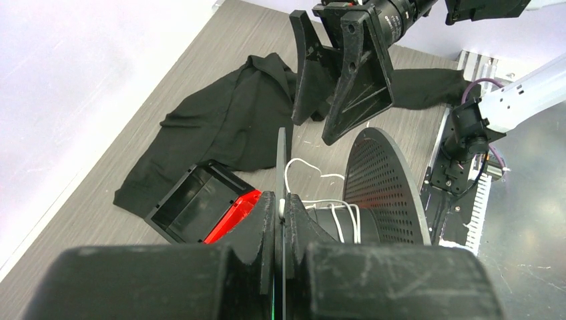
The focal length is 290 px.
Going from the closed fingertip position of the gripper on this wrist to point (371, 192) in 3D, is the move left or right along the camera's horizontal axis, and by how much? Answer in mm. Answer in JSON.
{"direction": "right", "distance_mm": 60}

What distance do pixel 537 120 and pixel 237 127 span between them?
2.296 ft

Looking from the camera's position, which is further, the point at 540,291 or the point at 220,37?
the point at 220,37

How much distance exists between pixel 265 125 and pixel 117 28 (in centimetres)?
39.6

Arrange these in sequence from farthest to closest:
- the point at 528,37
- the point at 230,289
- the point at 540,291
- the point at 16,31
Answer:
1. the point at 528,37
2. the point at 540,291
3. the point at 16,31
4. the point at 230,289

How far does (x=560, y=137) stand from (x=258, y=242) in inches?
33.64

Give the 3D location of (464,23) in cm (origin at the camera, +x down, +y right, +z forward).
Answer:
(-33.8, 44.5, 69.8)

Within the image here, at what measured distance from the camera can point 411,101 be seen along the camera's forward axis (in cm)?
69.8

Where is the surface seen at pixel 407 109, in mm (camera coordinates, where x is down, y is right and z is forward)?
(-128, 303, 698)

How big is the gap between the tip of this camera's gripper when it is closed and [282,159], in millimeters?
20

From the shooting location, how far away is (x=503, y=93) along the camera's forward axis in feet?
1.564

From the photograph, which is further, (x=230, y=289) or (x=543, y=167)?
(x=543, y=167)

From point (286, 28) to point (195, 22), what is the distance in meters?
0.269

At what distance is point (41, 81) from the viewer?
542 mm

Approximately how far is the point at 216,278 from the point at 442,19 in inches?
34.42

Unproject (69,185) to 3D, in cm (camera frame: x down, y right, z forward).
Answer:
(5.3, -49.2, 65.7)

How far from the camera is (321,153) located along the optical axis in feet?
2.168

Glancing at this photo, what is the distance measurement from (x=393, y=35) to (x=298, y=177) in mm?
396

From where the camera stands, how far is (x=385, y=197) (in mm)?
166

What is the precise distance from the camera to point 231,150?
2.141 ft

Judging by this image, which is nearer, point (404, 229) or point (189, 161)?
point (404, 229)

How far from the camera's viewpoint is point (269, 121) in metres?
0.673

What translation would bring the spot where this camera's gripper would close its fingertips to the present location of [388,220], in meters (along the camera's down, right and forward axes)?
(0.015, 0.061, 0.010)

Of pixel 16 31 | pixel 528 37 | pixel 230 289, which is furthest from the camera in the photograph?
pixel 528 37

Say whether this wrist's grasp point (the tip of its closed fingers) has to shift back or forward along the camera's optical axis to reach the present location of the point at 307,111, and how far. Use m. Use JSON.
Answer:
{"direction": "forward", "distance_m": 0.193}

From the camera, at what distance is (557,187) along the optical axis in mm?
597

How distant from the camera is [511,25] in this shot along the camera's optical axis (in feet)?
2.157
